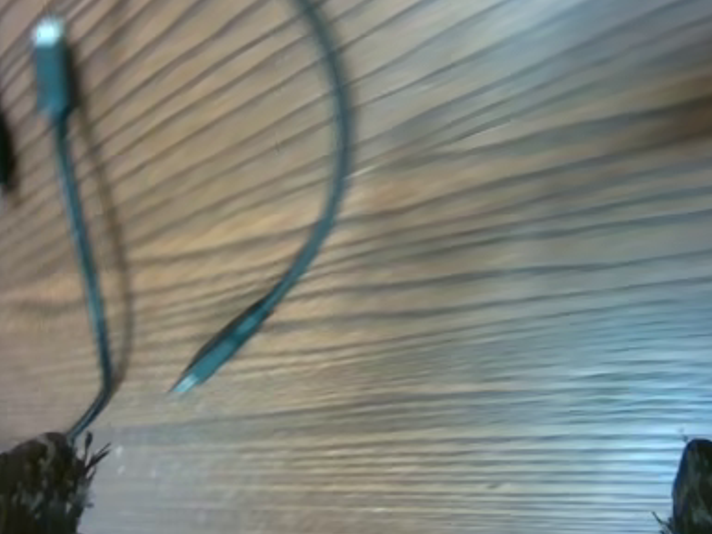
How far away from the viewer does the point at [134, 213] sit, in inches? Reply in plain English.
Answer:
In this image, the depth of the point at [134, 213] is roughly 8.6 inches.
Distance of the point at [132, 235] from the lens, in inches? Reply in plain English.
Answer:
Relative to the camera, the point at [132, 235] sits at a depth of 8.8 inches.
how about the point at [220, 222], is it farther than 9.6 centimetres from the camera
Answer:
Yes.
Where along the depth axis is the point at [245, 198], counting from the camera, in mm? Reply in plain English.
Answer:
The range from the camera to the point at [245, 198] is 194 millimetres.
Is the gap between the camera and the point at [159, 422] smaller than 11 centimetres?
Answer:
No.
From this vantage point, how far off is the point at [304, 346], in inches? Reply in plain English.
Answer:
From where the picture was taken, the point at [304, 346] is about 8.1 inches away.
